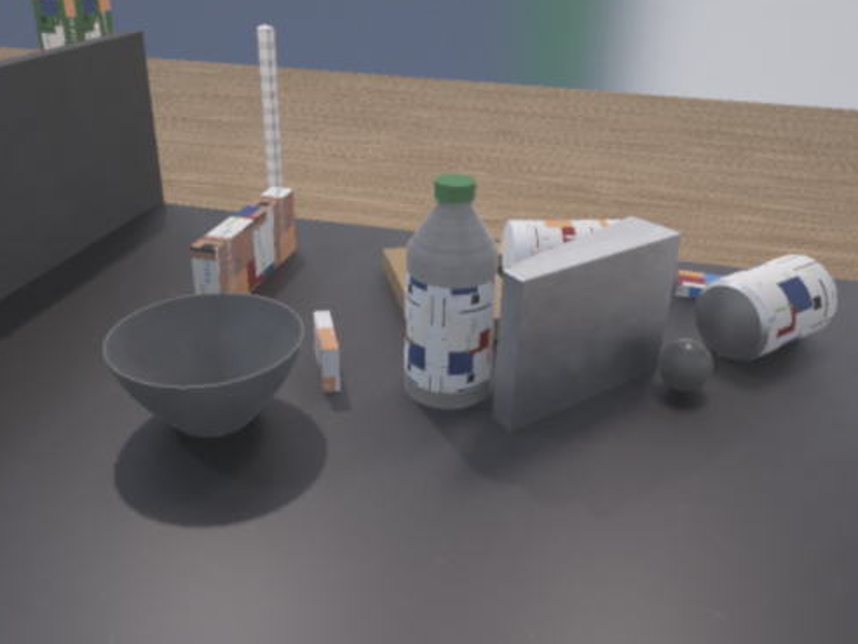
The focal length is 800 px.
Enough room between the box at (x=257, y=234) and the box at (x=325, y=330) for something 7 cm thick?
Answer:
Yes
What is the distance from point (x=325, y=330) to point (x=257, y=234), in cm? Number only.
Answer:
19
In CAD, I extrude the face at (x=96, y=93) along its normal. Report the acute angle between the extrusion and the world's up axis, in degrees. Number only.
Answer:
90
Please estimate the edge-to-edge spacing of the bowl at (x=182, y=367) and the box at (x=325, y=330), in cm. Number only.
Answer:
2
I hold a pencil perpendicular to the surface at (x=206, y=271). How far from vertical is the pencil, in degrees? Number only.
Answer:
90
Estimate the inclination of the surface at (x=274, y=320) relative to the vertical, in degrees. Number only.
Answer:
21
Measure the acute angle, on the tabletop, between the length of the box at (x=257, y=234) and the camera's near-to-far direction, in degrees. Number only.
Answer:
13
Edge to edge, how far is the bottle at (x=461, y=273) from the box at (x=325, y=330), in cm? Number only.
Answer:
5
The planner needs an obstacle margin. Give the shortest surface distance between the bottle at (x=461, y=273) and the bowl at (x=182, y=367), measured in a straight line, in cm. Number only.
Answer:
8
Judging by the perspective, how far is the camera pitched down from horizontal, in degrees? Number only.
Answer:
28
